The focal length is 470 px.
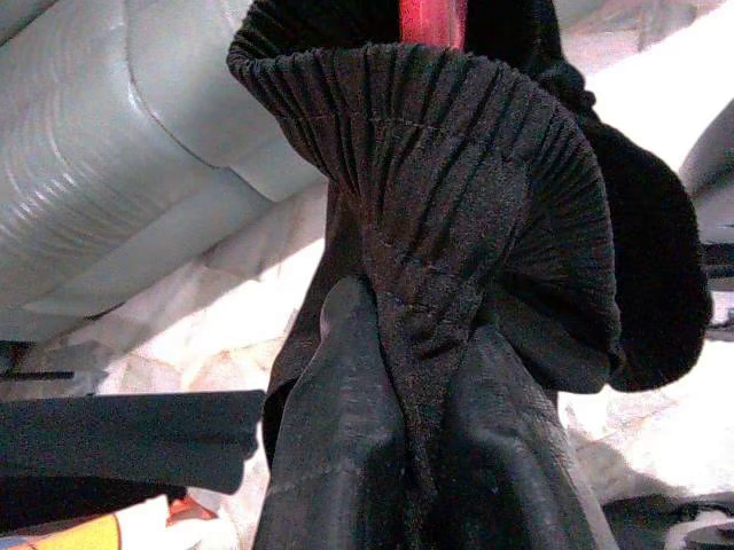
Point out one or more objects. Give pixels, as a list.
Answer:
- pink hanger (432, 17)

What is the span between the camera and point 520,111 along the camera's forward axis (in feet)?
0.217

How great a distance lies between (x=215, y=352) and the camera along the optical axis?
953 millimetres

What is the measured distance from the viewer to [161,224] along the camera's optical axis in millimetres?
800

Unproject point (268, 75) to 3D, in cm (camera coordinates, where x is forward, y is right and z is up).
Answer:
(7.8, -1.7, 3.4)

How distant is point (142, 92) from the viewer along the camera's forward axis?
24.42 inches

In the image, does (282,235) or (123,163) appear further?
(282,235)

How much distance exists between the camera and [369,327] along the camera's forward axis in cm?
6.8

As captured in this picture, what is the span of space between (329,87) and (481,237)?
0.110 ft

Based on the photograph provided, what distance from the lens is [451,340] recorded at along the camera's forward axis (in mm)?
65

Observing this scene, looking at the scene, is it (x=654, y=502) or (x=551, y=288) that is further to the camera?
(x=654, y=502)

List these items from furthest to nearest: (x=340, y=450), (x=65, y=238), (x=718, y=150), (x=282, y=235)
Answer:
(x=282, y=235) → (x=65, y=238) → (x=718, y=150) → (x=340, y=450)

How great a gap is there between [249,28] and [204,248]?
0.901 meters

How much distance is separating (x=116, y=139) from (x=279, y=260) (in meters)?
0.394

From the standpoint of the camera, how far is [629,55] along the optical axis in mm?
796

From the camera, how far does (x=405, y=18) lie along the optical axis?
0.282 feet

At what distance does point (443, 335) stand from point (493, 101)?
0.034 m

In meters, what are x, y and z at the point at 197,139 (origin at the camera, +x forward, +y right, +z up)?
(0.673, -0.254, 0.199)
